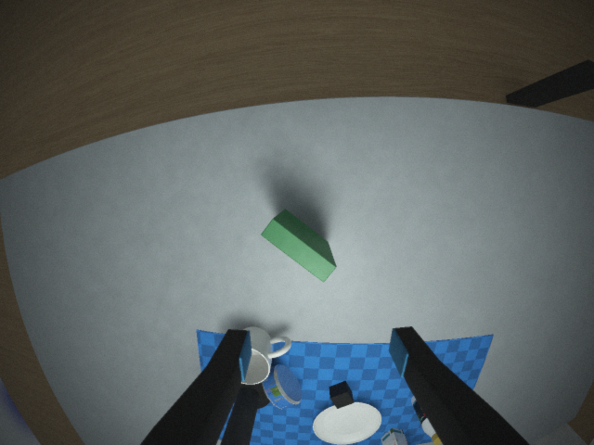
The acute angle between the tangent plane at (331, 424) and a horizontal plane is 0 degrees.
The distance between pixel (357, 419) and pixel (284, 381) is 23 centimetres.
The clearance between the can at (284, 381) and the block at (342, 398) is 6 centimetres.
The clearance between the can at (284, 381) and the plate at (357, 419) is 8 centimetres.
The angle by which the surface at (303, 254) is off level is 0 degrees.
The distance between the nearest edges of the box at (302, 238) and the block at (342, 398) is 27 centimetres.
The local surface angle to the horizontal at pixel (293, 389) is 90 degrees.
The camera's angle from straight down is 7 degrees.
